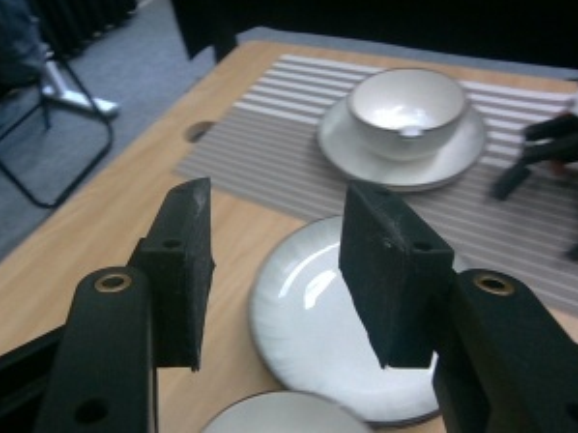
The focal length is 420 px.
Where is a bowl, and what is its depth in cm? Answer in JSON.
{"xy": [406, 101], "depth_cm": 47.1}
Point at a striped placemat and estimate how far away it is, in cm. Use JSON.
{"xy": [258, 155], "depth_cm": 52.8}
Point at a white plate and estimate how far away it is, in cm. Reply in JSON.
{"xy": [420, 174], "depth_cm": 44.4}
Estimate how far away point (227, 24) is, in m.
1.58
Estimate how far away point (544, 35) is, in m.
1.19
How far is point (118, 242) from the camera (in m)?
0.47
